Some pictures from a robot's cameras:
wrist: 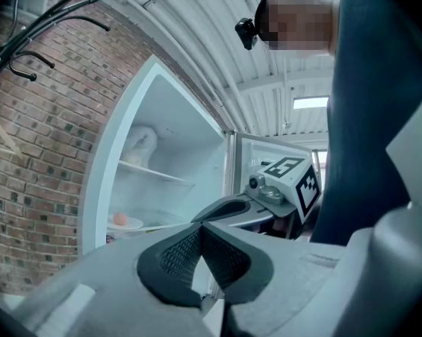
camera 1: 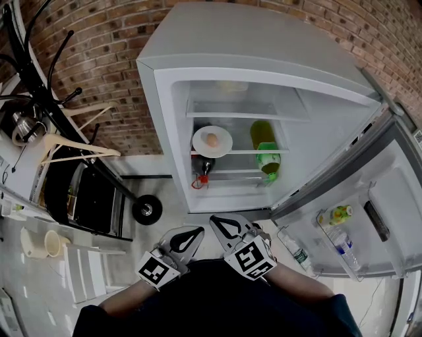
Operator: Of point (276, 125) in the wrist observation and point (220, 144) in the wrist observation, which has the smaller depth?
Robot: point (220, 144) in the wrist observation
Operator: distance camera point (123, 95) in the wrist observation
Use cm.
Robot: roughly 15.4cm
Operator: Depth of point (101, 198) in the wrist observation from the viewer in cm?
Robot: roughly 12.9cm
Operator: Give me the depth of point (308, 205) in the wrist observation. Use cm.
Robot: roughly 12.9cm
